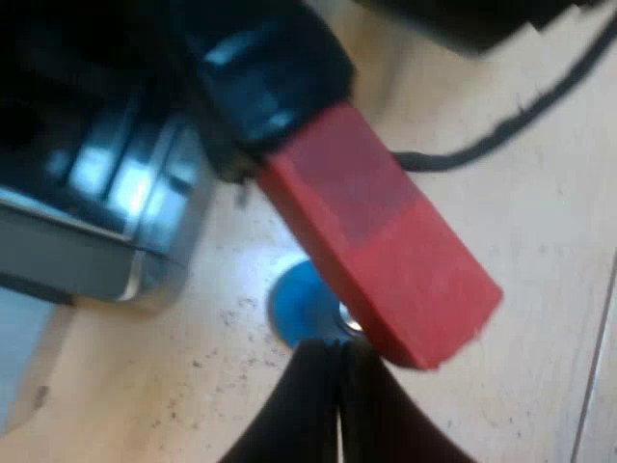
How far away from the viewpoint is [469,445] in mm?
302

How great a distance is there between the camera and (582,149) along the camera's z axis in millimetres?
344

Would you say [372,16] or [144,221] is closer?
[144,221]

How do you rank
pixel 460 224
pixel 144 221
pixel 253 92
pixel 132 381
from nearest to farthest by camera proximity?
pixel 253 92, pixel 144 221, pixel 132 381, pixel 460 224

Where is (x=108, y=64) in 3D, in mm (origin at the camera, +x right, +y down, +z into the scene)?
(-80, -70, 228)

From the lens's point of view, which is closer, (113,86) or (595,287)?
(113,86)

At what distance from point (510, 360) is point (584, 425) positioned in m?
0.055

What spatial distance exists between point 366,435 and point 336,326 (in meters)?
0.194

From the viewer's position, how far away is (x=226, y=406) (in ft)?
0.904

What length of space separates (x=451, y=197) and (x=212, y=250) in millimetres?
132

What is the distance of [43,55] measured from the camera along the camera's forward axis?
0.223m

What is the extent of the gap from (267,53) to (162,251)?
0.432 ft

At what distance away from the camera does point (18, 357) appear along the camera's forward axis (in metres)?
0.212

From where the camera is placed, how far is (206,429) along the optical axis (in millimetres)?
272

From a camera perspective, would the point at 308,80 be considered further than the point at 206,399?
No

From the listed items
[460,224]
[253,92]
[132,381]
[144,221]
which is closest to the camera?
[253,92]

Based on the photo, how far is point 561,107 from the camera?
1.130ft

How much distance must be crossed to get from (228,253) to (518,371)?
0.166 m

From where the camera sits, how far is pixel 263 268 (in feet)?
0.948

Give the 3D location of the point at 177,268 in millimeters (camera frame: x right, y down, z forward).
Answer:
(-63, 10, 265)

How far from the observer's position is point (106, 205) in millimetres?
220

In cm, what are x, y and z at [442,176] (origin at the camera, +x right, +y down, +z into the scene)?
(6.9, -3.8, 32.0)

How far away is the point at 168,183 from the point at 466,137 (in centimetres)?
17.5
